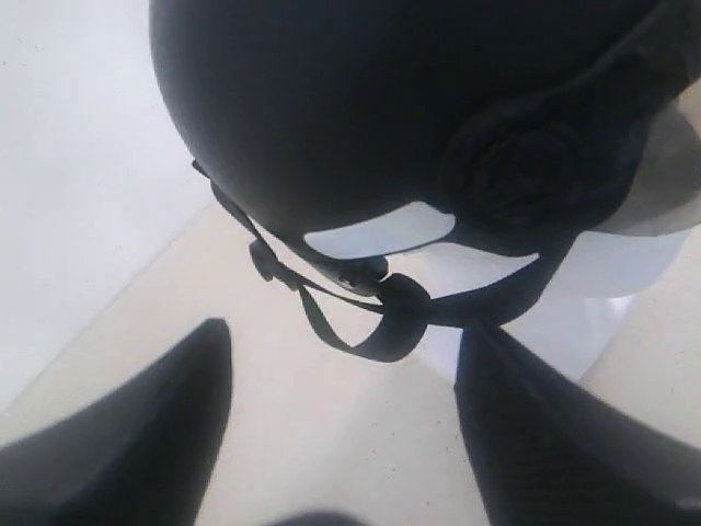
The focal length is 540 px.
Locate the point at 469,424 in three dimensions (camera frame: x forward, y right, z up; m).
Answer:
(0.112, 0.025, -0.038)

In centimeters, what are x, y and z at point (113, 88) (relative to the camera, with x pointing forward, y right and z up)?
(57.4, -24.9, 15.9)

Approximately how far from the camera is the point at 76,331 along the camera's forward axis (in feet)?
2.162

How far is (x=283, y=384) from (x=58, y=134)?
34.3cm

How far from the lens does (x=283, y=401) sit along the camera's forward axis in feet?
1.618

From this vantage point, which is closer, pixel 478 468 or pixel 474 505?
pixel 478 468

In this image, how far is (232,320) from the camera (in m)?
0.576

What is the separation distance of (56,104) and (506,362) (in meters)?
0.575

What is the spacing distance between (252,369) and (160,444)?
46.7 cm

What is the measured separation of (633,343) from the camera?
39.8 centimetres

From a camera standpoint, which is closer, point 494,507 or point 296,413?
point 494,507

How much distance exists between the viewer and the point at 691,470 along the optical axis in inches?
2.43

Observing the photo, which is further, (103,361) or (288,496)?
(103,361)

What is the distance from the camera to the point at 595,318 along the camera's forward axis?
0.395 meters

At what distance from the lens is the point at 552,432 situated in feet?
0.243

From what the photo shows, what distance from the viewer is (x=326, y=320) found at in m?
0.525

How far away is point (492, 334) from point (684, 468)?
0.047 meters

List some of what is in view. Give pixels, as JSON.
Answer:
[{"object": "hanging straps", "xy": [377, 328]}, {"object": "helmet", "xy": [330, 98]}]
